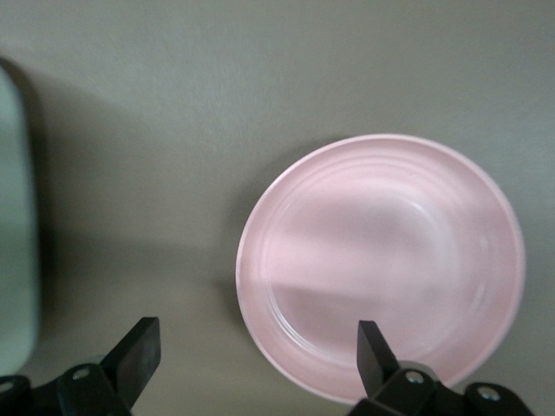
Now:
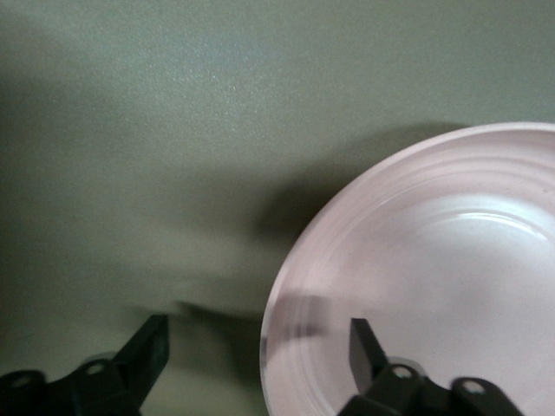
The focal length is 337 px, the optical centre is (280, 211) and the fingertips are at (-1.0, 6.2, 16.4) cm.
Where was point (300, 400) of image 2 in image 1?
[272, 327]
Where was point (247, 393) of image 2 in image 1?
[239, 328]
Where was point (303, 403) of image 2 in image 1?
[274, 329]
